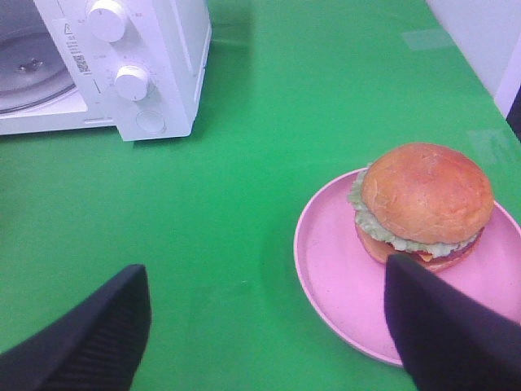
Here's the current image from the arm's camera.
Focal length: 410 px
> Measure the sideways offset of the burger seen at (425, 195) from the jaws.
right: 138 millimeters
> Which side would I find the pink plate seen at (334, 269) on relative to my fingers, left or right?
right
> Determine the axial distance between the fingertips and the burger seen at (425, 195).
202 millimeters
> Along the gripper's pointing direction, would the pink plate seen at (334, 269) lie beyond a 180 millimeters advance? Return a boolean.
true
